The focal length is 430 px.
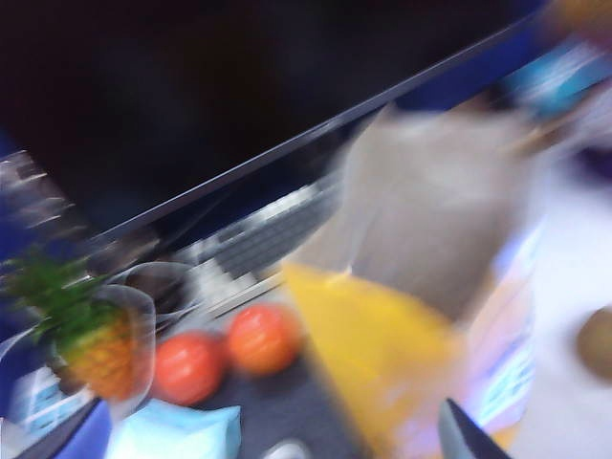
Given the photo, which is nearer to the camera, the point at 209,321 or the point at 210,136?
the point at 210,136

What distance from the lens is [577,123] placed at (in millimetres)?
611

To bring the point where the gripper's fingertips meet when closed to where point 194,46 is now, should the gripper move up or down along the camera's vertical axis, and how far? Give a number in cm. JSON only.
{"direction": "up", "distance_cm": 22.4}

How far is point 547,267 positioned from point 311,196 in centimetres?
32.5

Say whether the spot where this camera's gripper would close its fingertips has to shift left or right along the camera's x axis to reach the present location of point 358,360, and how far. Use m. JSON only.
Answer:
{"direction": "right", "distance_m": 0.033}

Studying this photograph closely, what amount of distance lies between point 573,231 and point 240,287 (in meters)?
0.417

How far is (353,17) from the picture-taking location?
1.569 ft

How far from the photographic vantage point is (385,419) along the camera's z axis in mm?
265

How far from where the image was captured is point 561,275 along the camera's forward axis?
471mm

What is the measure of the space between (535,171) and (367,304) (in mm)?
507

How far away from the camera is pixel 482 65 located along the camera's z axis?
727 millimetres

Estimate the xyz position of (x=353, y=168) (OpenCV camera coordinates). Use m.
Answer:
(0.024, -0.039, 0.270)

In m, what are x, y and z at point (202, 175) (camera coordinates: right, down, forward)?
(-0.133, -0.066, 0.515)

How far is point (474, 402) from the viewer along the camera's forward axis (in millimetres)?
234

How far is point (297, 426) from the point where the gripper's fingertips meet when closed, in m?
0.367

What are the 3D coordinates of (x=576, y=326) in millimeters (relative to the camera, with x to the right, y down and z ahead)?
(256, 94, 426)

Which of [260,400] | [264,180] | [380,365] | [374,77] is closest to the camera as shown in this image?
[380,365]

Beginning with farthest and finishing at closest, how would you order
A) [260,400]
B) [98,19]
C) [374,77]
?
[374,77], [260,400], [98,19]

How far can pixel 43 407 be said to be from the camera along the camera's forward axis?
556 millimetres

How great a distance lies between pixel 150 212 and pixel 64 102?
146 millimetres

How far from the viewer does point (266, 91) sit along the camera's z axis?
0.489 metres

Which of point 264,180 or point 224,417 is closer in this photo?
point 224,417

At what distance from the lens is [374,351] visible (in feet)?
0.721

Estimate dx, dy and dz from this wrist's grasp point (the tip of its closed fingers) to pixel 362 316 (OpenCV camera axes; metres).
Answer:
(0.032, 0.002, 0.109)

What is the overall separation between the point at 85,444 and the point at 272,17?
45.0 centimetres

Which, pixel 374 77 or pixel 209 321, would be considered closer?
pixel 374 77

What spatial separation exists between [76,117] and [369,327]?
1.268ft
